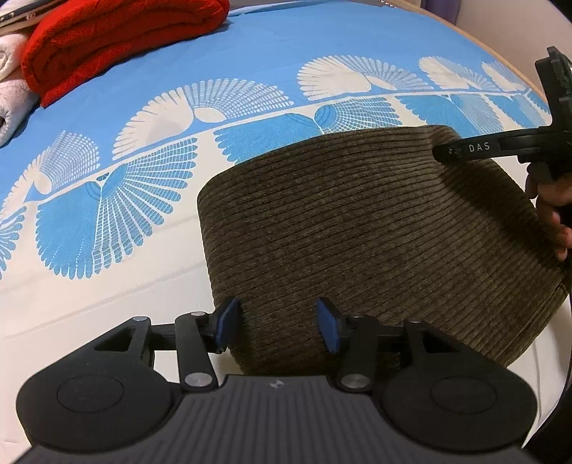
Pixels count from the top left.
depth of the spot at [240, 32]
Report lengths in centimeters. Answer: The camera is 52.1 centimeters from the spot at [240, 32].
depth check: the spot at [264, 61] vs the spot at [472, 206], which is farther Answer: It would be the spot at [264, 61].
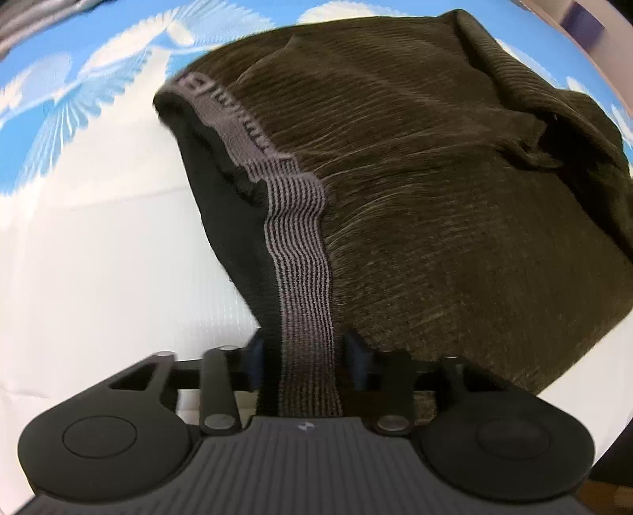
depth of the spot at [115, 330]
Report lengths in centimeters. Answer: The camera is 14.9 centimeters from the spot at [115, 330].
